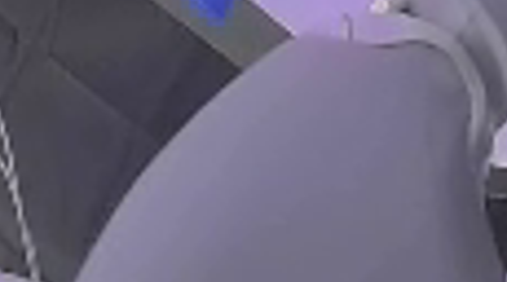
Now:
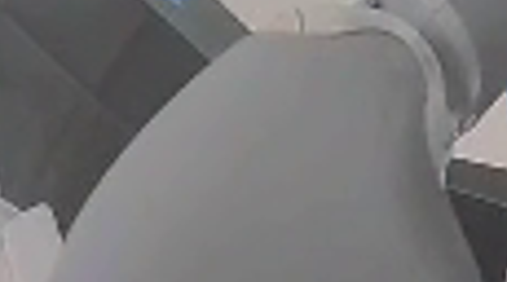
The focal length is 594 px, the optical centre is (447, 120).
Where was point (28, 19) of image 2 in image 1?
[73, 61]
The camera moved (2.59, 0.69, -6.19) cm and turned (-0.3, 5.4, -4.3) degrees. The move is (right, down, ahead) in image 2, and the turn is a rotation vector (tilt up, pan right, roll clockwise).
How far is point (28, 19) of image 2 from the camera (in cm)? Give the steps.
Same point in image 1: (73, 61)
Lens distortion: too large to triangulate
Depth by eye ≈ 100.8 cm
